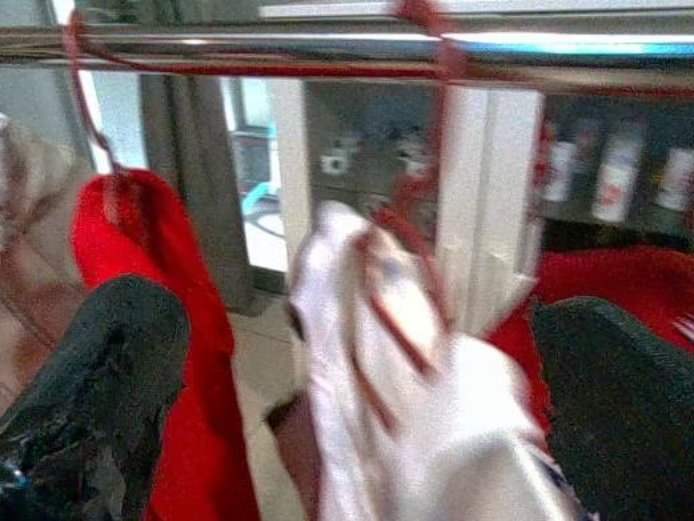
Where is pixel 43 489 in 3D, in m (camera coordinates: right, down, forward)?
(-0.033, 0.025, 0.056)

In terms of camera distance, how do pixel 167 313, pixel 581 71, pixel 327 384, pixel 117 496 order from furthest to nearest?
pixel 327 384
pixel 581 71
pixel 167 313
pixel 117 496

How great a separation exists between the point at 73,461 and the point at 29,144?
34.8cm

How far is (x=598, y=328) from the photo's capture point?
88 mm

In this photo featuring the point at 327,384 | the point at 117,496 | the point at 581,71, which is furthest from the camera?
the point at 327,384

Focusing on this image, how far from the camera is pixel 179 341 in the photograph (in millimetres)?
92

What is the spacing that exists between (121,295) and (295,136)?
2.929 feet

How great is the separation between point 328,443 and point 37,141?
280 millimetres

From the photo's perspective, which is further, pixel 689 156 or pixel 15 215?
pixel 689 156

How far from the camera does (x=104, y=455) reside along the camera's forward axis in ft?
0.213

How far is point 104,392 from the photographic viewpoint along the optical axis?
67mm

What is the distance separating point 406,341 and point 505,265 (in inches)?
27.38

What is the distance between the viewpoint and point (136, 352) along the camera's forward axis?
76 millimetres

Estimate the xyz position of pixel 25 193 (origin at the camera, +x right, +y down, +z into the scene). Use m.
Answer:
(-0.204, -0.042, 0.331)

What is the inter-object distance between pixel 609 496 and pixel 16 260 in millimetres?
370

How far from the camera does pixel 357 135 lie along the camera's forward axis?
3.459 ft

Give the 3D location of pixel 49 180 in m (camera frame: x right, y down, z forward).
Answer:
(-0.210, -0.056, 0.368)

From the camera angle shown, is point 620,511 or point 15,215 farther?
point 15,215

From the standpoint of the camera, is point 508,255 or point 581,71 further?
point 508,255

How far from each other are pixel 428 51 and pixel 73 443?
16.5 centimetres

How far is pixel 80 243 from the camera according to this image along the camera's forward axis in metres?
0.257

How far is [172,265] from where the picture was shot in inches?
14.61

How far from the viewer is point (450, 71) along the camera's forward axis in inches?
7.19
